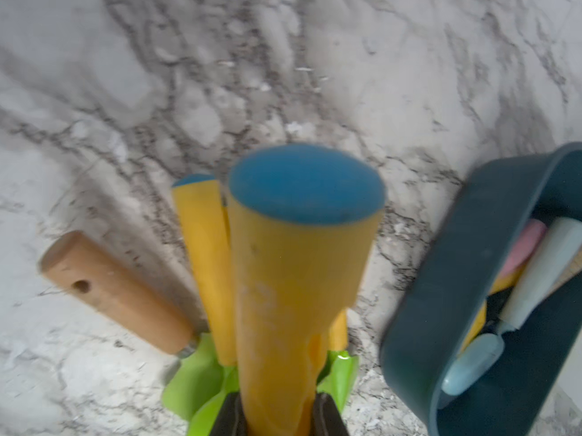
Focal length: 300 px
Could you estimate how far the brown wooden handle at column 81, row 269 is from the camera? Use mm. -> ~128 mm
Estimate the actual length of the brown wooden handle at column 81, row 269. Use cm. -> ~8.1 cm
